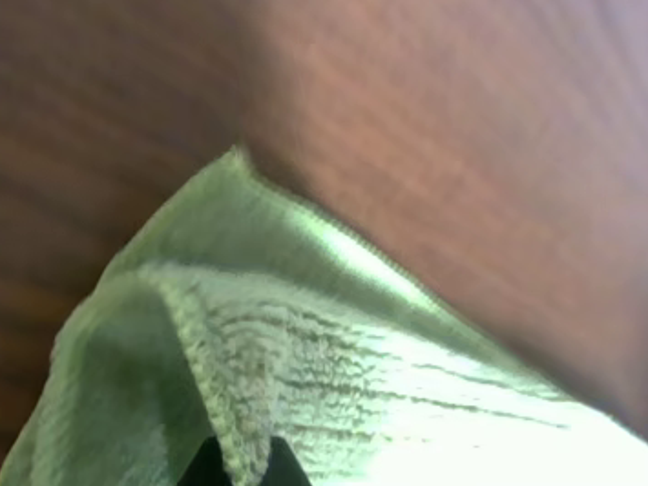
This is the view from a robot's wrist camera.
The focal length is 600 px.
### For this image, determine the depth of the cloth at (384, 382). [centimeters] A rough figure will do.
About 17 cm.

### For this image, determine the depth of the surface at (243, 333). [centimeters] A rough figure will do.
About 13 cm.

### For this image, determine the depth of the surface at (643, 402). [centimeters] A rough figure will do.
About 33 cm.

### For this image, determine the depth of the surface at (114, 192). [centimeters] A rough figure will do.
About 11 cm.

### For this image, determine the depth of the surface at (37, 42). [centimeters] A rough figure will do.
About 10 cm.

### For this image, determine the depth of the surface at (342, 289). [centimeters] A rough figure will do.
About 16 cm.

